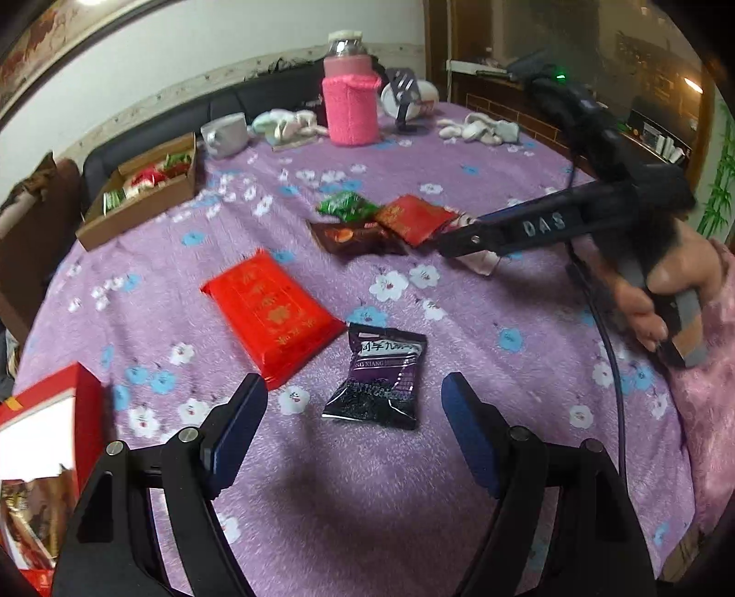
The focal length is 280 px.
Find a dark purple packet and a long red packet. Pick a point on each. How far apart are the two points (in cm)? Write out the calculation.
Dark purple packet: pixel (377, 381), depth: about 13.7 cm
Long red packet: pixel (271, 312), depth: about 16.6 cm
Offset across the image: about 7.0 cm
Depth offset = 16.6 - 13.7 = 2.9 cm
Total distance = sqrt(offset across the image^2 + depth offset^2) = sqrt(7.0^2 + 2.9^2) = 7.6 cm
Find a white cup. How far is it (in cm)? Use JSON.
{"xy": [225, 135], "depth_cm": 38.3}
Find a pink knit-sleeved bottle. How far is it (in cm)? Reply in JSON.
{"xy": [352, 108], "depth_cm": 32.9}
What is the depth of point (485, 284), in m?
0.190
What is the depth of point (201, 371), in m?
0.157
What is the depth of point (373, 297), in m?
0.186
